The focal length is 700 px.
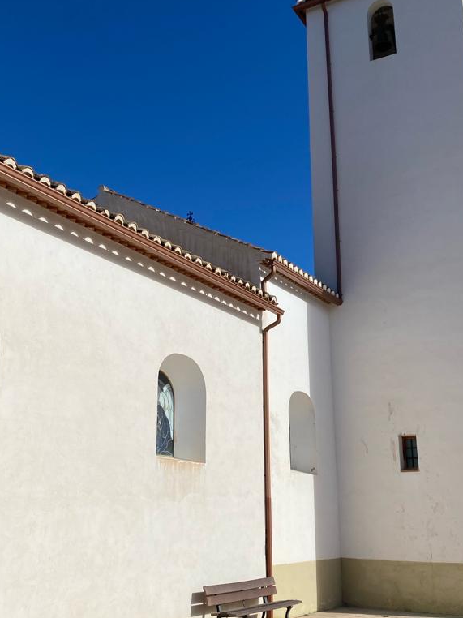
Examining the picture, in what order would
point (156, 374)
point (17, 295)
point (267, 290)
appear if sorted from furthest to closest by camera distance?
point (267, 290), point (156, 374), point (17, 295)

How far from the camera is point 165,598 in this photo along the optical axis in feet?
26.3

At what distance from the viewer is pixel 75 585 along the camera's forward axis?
6.87 meters

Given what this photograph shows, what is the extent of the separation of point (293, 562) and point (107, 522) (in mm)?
4248

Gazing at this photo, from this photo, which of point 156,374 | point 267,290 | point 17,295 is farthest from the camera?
point 267,290

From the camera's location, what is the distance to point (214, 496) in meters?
9.12

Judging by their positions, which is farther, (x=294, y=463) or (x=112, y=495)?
(x=294, y=463)

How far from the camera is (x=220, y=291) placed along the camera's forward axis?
9838mm

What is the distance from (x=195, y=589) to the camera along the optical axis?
852cm

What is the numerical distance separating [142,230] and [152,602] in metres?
4.25

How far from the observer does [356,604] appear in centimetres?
1176

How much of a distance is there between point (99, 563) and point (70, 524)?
0.61 metres

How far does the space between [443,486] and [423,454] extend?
604 mm

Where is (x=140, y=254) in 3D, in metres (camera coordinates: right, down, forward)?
(-1.09, -0.66, 8.41)

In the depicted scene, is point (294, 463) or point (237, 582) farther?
point (294, 463)

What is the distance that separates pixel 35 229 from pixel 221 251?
16.9 ft

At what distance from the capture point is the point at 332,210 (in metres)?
13.9

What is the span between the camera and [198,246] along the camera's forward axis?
12.4 m

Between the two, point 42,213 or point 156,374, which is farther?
point 156,374

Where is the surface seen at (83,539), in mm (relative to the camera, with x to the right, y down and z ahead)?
(-1485, 2324, 7060)

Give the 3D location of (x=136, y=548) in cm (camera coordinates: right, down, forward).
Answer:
(-105, 265, 772)

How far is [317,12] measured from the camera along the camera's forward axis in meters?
15.1

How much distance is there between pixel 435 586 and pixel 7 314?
832 centimetres
